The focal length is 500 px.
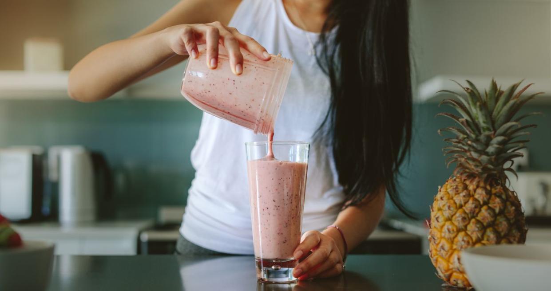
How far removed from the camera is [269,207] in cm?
79

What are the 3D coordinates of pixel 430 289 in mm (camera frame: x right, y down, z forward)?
(236, 220, 763)

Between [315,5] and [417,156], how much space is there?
6.73ft

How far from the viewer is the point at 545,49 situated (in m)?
3.18

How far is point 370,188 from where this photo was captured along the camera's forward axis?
117cm

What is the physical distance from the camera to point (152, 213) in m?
3.15

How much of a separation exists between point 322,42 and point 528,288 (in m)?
0.86

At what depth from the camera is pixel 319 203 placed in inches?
48.9

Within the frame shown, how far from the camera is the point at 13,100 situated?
3174mm

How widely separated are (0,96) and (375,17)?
2742 millimetres

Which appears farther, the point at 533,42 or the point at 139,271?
the point at 533,42

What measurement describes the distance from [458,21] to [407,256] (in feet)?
8.13

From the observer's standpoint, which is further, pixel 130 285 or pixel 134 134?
pixel 134 134

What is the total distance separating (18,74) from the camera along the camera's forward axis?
2.74 metres

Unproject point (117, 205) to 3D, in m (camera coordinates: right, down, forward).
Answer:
(-0.99, 0.38, 3.14)

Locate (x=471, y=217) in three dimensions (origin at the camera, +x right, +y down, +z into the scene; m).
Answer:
(0.29, 0.11, 0.74)

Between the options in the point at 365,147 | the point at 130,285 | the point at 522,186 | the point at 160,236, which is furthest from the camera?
the point at 522,186

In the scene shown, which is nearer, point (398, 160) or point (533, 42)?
point (398, 160)

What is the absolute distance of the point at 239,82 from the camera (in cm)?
80

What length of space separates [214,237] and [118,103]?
2159 millimetres

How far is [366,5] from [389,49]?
14cm

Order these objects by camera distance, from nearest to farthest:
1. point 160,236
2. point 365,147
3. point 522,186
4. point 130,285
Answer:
point 130,285 → point 365,147 → point 160,236 → point 522,186

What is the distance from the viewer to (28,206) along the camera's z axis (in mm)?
2744
